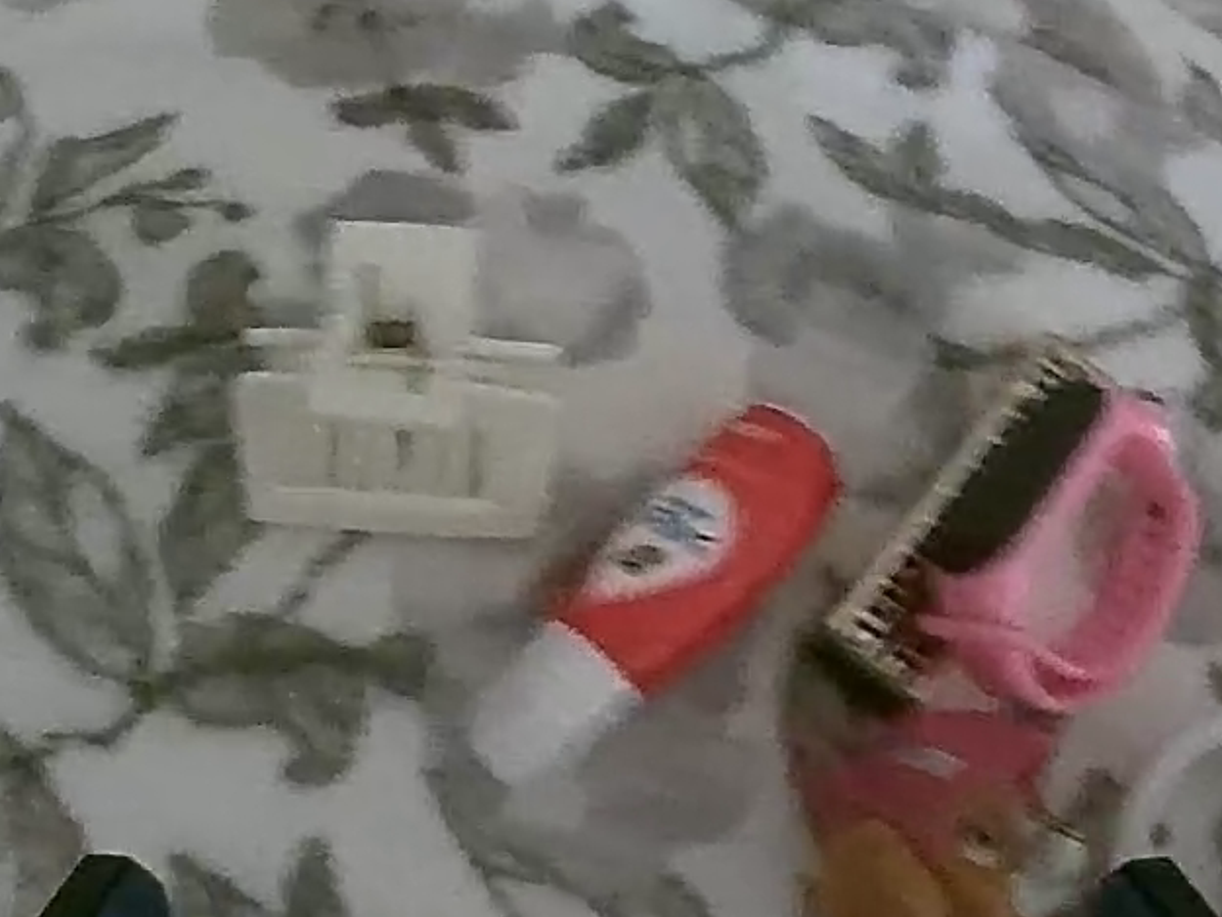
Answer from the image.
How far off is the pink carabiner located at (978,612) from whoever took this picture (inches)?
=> 7.2 inches.
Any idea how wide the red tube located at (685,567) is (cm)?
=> 2.4 centimetres.
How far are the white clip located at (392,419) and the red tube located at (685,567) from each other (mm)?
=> 51 millimetres.
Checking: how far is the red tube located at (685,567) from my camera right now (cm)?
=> 19.0 centimetres.
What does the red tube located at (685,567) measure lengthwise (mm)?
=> 77 millimetres.
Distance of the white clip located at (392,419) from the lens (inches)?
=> 7.1 inches.
